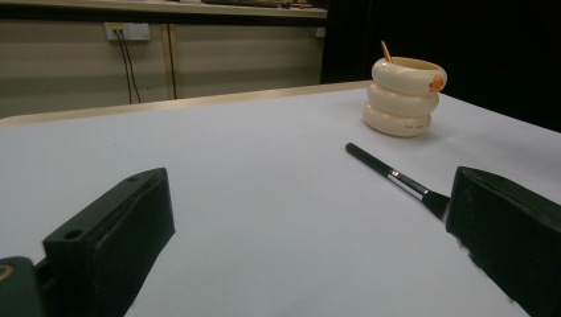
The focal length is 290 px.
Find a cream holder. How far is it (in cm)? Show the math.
Pixel: (405, 86)
Opposite edges: (367, 89), (437, 104)
Apparent span = √((437 − 367)² + (104 − 89)²) = 72 px
Physical span ≈ 9.7 cm
Distance from the camera = focal length × physical span / apparent span = 290 × 9.7 / 72 = 39.1 cm
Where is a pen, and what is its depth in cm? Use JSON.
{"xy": [433, 200], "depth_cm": 27.6}
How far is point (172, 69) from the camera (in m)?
1.434
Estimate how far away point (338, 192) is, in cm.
29.2
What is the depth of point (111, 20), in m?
0.907
